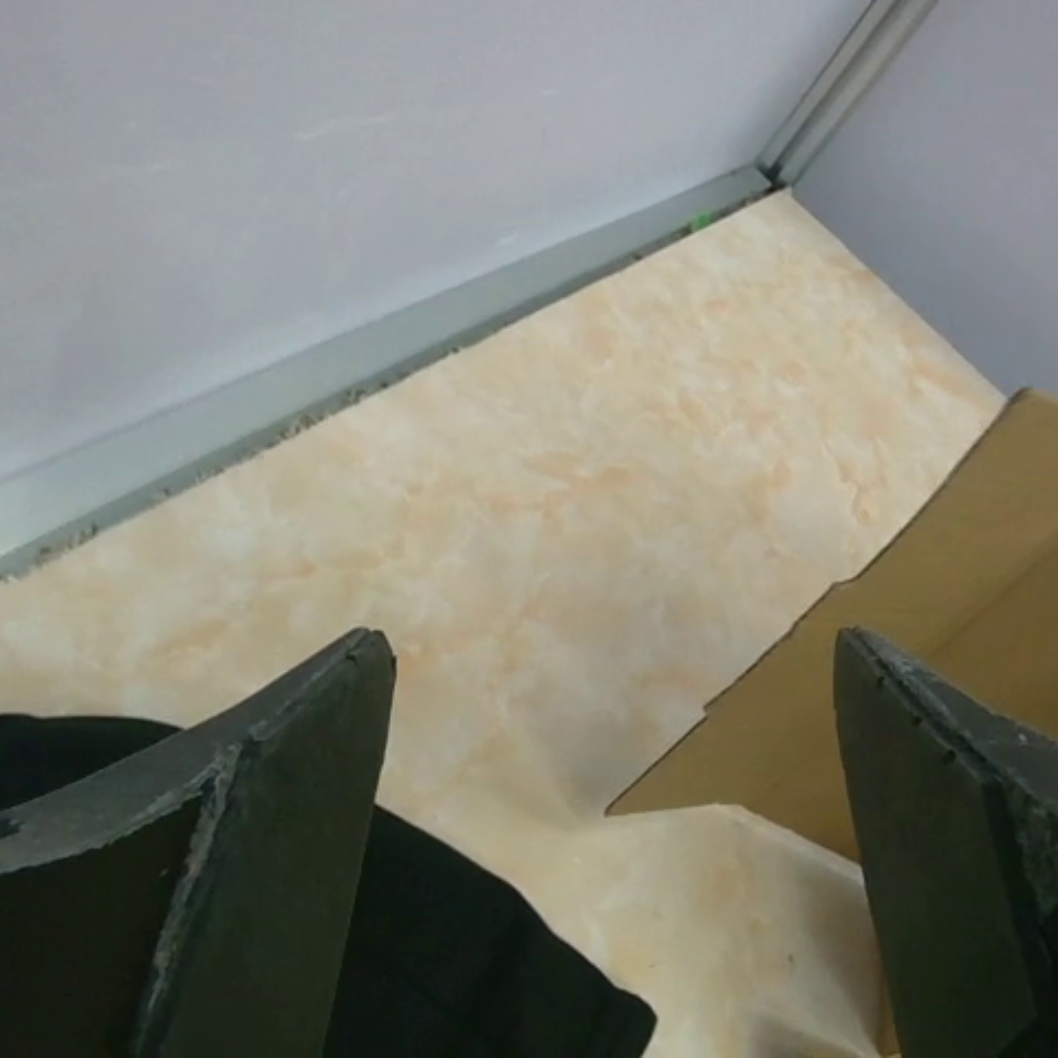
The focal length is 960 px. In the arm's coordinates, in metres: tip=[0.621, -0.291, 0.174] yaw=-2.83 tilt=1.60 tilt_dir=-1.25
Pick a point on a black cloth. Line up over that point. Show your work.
Black cloth: pixel (466, 986)
Where the gripper would land: (382, 930)
Offset right in the image ≈ 0.024 m
Offset up in the image ≈ -0.010 m
Image right, in the arm's axes = (cos(yaw), sin(yaw)) = (cos(-2.83), sin(-2.83)) = (-0.952, -0.307)
Image up, in the arm's axes = (-sin(yaw), cos(yaw)) = (0.307, -0.952)
Move = offset right × image right + offset up × image up = 0.024 × (-0.952, -0.307) + (-0.010) × (0.307, -0.952) = (-0.026, 0.002) m
New position = tip + move = (0.621, -0.291) + (-0.026, 0.002) = (0.595, -0.289) m
Distance to move = √((-0.026)² + 0.002²) = 0.026 m
Lined up before the move (within 0.02 m)? 0.026 ≥ 0.02, so no
